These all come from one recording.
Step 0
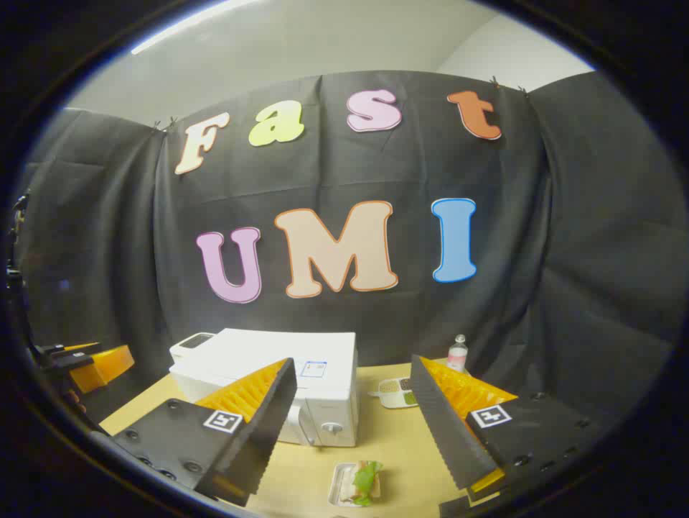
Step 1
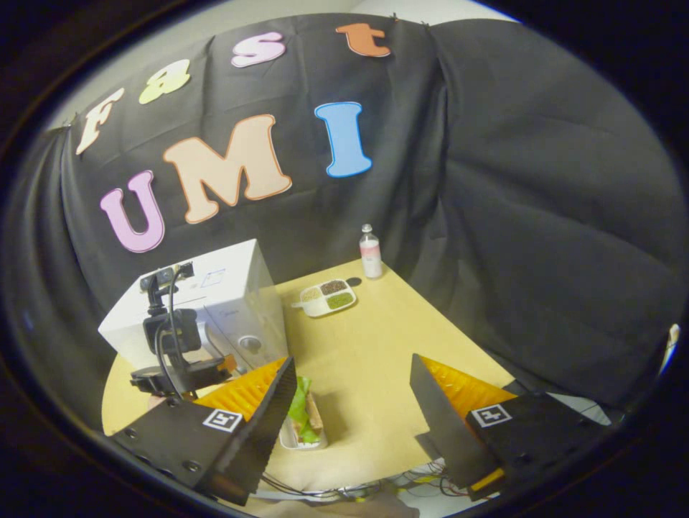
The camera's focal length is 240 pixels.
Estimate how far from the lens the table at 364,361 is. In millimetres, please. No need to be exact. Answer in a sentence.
It's roughly 437 mm from the lens.
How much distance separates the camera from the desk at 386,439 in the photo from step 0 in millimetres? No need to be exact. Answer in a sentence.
I'd say 379 mm.
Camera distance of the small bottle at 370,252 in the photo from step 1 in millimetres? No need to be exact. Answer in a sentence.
The small bottle at 370,252 in the photo from step 1 sits about 670 mm away.
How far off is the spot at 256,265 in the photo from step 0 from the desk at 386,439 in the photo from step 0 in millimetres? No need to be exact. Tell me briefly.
About 692 mm, straight-line.
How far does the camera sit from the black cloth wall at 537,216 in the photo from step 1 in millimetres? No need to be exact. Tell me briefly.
Depth: 455 mm.
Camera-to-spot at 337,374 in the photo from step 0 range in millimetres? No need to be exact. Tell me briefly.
Roughly 383 mm.
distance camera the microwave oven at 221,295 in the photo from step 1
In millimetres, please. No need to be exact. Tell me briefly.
Around 333 mm.
